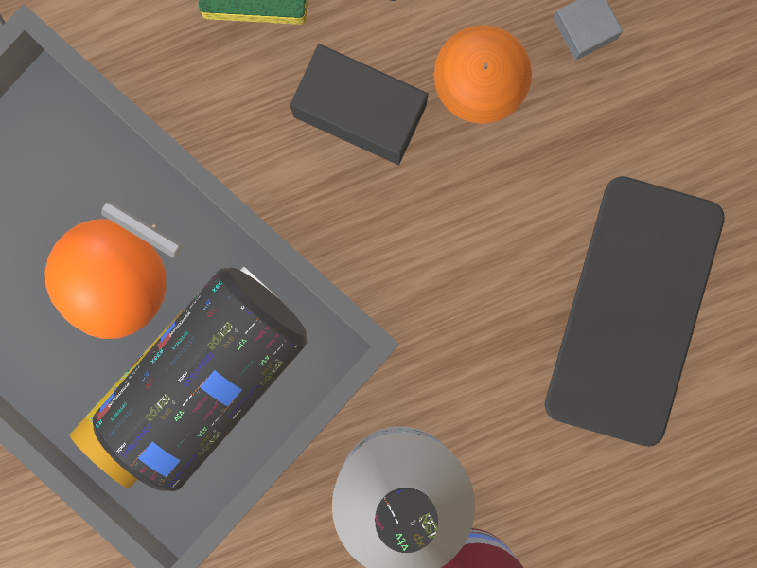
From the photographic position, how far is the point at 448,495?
1.040m

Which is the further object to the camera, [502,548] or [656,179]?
[656,179]

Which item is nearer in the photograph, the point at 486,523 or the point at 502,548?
the point at 502,548

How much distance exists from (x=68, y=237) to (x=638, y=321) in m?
0.353

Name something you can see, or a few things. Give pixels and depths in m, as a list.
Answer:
- block [587,26]: 1.241 m

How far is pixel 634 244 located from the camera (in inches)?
49.47

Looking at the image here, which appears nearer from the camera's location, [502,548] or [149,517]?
[502,548]

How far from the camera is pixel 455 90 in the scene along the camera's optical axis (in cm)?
122.1

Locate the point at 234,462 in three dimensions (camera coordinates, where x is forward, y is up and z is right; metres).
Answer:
(1.255, -0.111, -0.090)

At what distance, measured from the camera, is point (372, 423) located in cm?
125.9

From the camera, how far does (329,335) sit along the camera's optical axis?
4.131 feet

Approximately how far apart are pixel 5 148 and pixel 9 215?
4.2 centimetres

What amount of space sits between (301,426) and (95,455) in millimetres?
127

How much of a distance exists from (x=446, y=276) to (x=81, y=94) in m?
0.255

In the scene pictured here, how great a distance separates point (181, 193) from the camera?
126.3 cm

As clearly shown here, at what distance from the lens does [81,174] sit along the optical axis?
126.4 centimetres

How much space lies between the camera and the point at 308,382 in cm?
125.8

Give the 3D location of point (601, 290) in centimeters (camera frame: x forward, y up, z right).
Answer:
(125.5, -0.4, 13.8)
